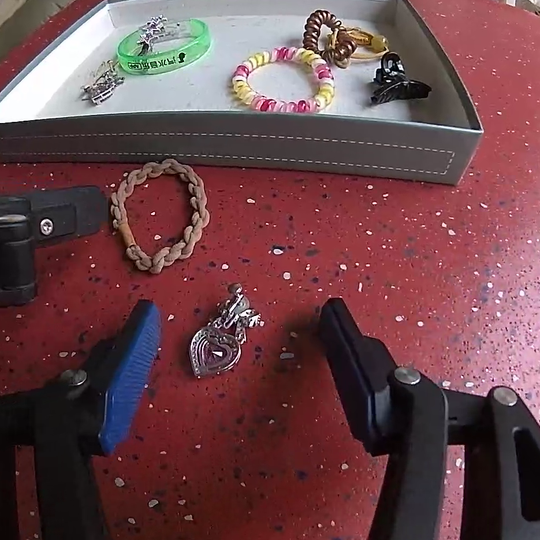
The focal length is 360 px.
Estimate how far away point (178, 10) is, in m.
0.302
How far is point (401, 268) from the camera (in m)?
0.134
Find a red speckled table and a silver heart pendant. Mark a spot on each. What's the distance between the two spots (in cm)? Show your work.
Red speckled table: pixel (507, 262), depth ≈ 12.8 cm
Silver heart pendant: pixel (218, 342), depth ≈ 12.1 cm
Gap in the image plane ≈ 13.3 cm
Depth gap = 12.8 - 12.1 = 0.7 cm
Straight-line distance = sqrt(gap in the image plane^2 + depth gap^2) = sqrt(13.3^2 + 0.7^2) = 13.3 cm
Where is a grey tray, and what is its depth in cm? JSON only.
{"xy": [224, 154], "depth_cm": 16.8}
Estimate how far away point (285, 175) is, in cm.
17.1
